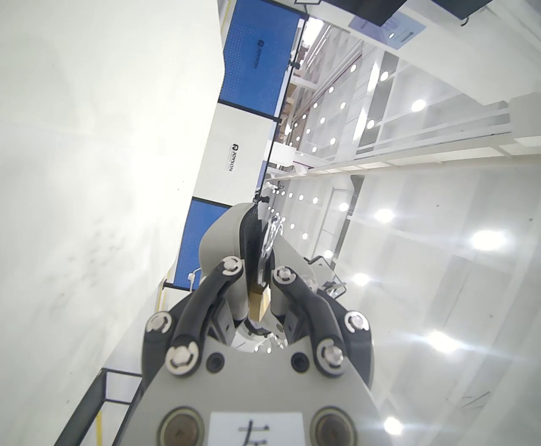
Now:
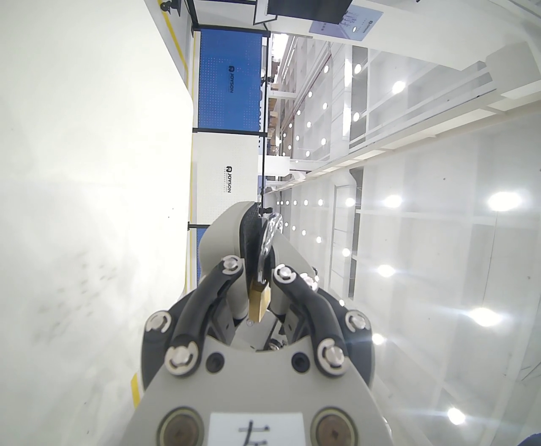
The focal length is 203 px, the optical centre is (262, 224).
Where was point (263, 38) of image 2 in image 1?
[301, 20]
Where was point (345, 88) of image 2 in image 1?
[367, 93]
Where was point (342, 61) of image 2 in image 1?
[371, 64]
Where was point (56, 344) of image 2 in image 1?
[57, 315]
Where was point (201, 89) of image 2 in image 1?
[225, 56]
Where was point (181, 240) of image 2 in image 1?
[182, 214]
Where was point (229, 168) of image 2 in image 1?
[235, 146]
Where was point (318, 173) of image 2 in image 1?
[320, 171]
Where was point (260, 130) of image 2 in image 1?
[274, 114]
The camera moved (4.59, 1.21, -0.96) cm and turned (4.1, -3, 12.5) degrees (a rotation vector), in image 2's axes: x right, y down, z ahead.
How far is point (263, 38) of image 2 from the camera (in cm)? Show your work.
Same point in image 1: (301, 20)
Lens distortion: too large to triangulate
Depth: about 265.7 cm
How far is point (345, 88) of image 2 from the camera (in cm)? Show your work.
Same point in image 1: (367, 93)
Lens distortion: too large to triangulate
Depth: about 776.6 cm
